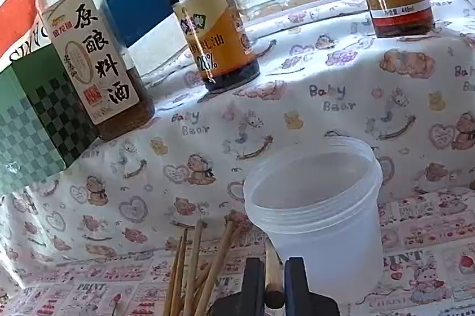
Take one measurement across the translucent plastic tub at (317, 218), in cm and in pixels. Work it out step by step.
Physical size ≈ 8.8 cm
Edge pixels: (250, 221), (379, 221)
Size in the image = 379 - 250 = 129 px
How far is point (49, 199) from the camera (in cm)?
37.7
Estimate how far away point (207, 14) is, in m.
0.291
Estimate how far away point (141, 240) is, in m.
0.394
